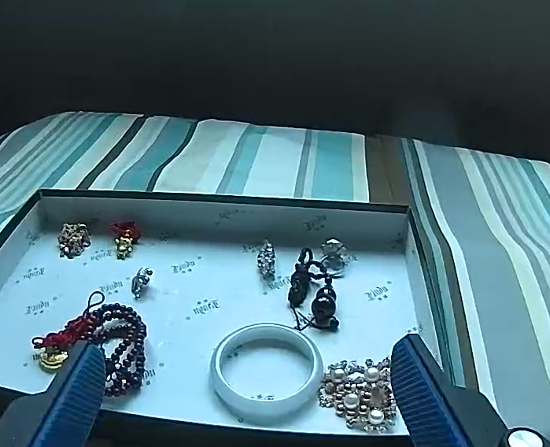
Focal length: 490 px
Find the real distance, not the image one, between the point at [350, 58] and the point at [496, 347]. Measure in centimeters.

60.1 centimeters.

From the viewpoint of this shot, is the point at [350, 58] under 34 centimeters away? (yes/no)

No.

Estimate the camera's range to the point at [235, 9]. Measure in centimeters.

76.2 centimeters.

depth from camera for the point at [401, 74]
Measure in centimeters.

78.7 centimeters.

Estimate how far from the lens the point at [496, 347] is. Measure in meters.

0.311 meters.

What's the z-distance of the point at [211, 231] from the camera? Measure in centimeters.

41.2 centimeters.

